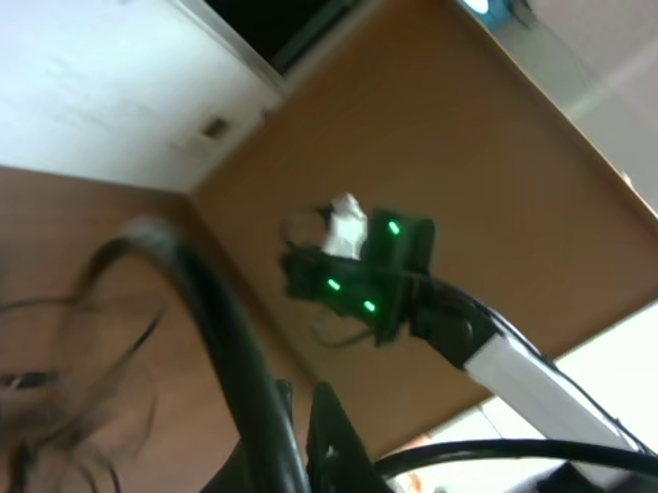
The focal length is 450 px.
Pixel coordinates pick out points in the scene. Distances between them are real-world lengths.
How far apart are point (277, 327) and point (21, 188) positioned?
0.637 m

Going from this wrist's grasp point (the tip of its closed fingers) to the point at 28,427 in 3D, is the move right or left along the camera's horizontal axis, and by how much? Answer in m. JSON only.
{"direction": "left", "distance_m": 0.310}

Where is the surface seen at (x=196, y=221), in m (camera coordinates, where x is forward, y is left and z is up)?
(1.133, 0.342, 0.065)

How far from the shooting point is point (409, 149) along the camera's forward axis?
1.017 meters

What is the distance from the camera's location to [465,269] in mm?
993

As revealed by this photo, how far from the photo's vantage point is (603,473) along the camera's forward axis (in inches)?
17.55

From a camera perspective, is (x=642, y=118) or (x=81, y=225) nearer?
(x=81, y=225)

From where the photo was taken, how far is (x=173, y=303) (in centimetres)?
80.8

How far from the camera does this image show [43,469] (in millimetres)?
434

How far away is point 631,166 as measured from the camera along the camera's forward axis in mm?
2024

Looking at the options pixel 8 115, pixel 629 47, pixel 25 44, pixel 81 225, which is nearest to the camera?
pixel 25 44

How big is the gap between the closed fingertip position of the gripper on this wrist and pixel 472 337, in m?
0.372

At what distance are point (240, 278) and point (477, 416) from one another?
2.124 feet

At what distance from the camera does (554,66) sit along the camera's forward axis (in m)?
1.948

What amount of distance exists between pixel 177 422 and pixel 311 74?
32.61 inches

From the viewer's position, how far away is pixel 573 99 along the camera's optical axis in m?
1.954

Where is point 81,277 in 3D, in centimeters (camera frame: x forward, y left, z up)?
(65.3, 37.4, -4.7)

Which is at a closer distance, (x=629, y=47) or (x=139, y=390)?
(x=139, y=390)

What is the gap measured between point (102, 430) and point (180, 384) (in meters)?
0.170

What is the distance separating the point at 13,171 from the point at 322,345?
0.744 meters

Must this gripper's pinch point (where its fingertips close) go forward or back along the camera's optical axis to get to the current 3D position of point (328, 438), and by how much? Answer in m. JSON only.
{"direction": "back", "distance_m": 0.027}

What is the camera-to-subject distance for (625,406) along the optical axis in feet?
7.814

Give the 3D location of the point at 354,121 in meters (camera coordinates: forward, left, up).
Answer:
(1.053, -0.058, 0.295)

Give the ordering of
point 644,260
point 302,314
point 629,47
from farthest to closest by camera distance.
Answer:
point 629,47 > point 302,314 > point 644,260

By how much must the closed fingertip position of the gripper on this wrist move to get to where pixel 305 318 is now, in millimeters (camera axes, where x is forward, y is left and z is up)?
(1022, 56, -147)

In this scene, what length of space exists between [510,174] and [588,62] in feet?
4.455

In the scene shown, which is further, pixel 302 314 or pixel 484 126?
pixel 302 314
